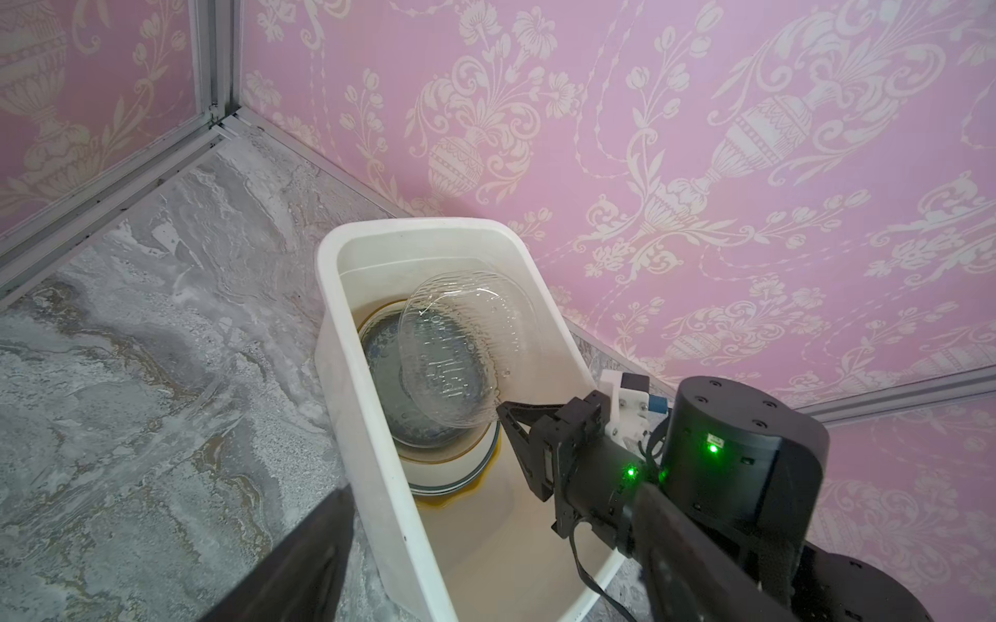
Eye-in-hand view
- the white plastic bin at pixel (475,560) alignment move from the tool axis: 1.8 cm to the left and 33.2 cm down
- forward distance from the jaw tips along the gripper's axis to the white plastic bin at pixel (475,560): 17.2 cm
